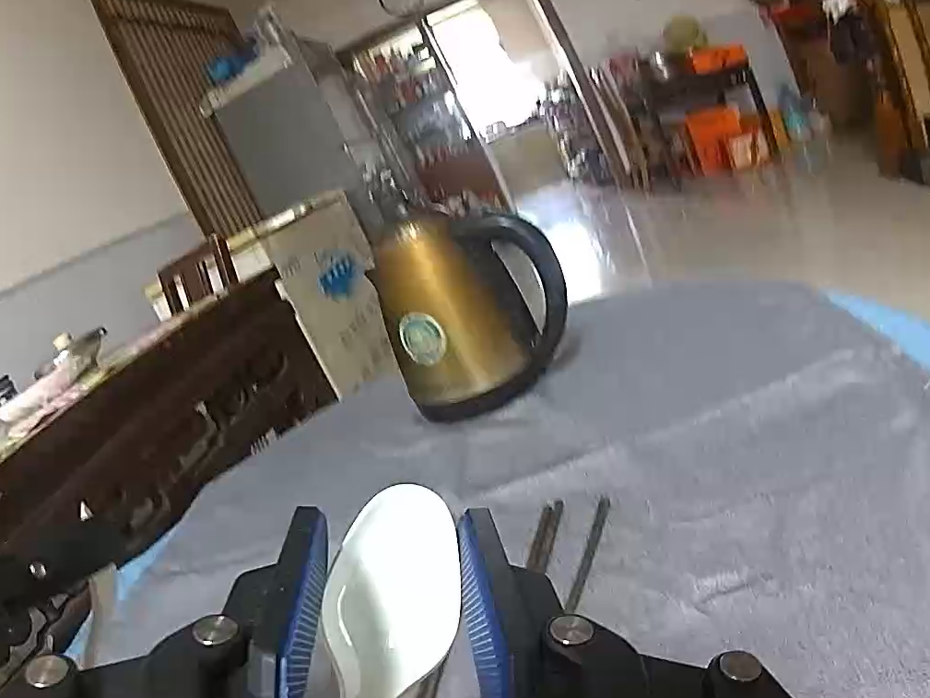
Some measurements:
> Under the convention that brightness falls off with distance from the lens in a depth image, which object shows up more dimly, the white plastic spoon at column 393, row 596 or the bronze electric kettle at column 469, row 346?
the bronze electric kettle
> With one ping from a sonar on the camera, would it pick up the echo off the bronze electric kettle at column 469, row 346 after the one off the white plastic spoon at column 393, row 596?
yes
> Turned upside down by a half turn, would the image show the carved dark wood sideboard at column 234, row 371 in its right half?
yes
